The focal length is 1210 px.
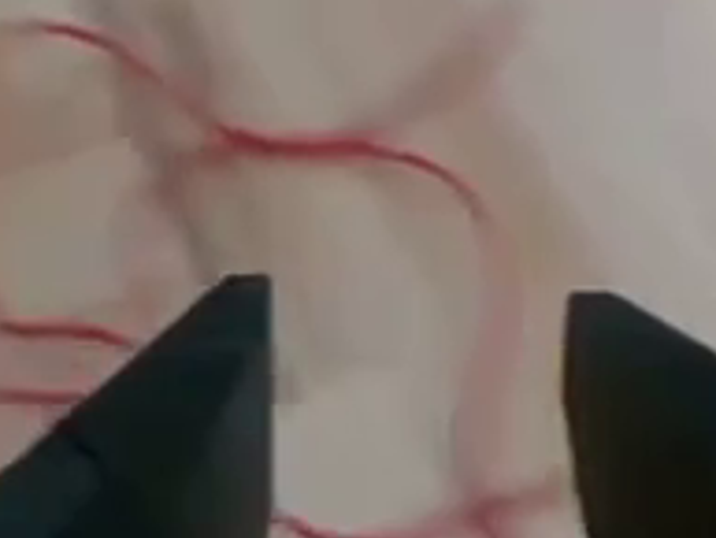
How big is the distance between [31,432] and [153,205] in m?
0.05

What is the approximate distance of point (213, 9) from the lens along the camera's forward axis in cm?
27.2

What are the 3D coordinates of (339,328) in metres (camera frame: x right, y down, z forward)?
(-0.004, 0.011, 0.247)

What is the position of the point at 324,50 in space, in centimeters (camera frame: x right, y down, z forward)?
(-0.8, -5.1, 27.5)

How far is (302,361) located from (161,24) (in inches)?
3.32

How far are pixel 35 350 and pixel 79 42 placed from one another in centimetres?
7.2

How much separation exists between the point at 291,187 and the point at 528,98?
6.5 centimetres

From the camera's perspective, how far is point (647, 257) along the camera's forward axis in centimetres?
27.3

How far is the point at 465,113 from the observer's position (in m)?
0.28

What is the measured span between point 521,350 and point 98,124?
10.1cm

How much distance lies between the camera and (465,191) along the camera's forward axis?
269mm

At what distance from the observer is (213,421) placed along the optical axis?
0.08 meters

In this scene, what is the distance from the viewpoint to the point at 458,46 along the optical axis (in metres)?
0.29

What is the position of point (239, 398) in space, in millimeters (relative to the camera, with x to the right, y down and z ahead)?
(-8, 9, 83)

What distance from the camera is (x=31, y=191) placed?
0.24m

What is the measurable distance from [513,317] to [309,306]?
4.4cm

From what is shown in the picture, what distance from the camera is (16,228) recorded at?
238mm

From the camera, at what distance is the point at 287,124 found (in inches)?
10.38
